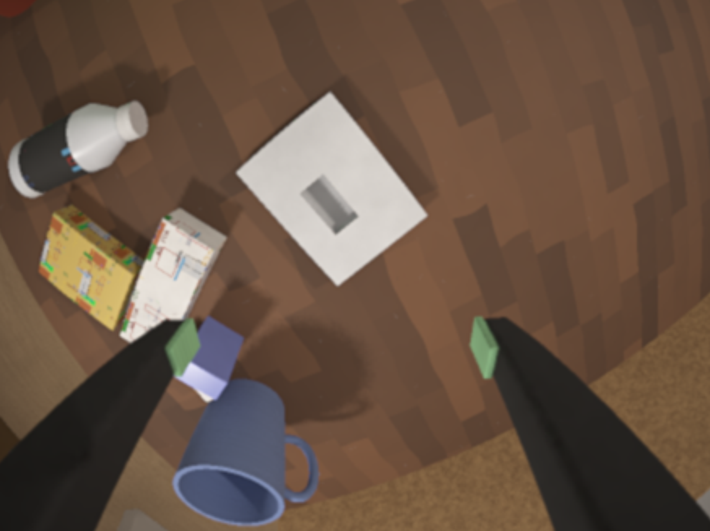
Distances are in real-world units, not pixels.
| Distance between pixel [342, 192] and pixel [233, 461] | 234 mm |
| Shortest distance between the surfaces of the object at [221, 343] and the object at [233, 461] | 27 mm |
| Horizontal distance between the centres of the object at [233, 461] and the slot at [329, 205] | 248 mm |
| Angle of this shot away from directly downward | 21 deg |
